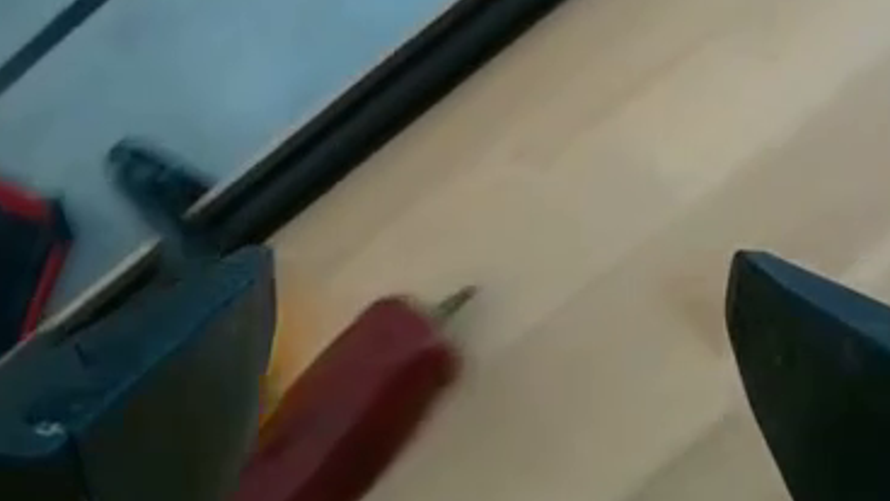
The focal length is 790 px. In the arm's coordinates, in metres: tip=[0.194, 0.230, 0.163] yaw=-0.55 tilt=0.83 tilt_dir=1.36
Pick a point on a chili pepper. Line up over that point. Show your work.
Chili pepper: pixel (342, 419)
Spot straight below the gripper: (628, 418)
Gap right in the picture: about -0.088 m
Gap up in the picture: about 0.000 m
Picture right, in the arm's axes = (cos(yaw), sin(yaw)) = (cos(-0.55), sin(-0.55)) = (0.853, -0.523)
Picture up, in the arm's axes = (-sin(yaw), cos(yaw)) = (0.523, 0.853)
Move = gap right * picture right + gap up * picture up = -0.088 * (0.853, -0.523) + 0.000 * (0.523, 0.853) = (-0.075, 0.046) m
Goal = tip + move = (0.194, 0.230) + (-0.075, 0.046) = (0.119, 0.276) m
Distance to move = sqrt((-0.075)^2 + 0.046^2) = 0.088 m
Already lined up (within 0.02 m)? 0.088 >= 0.02, so no
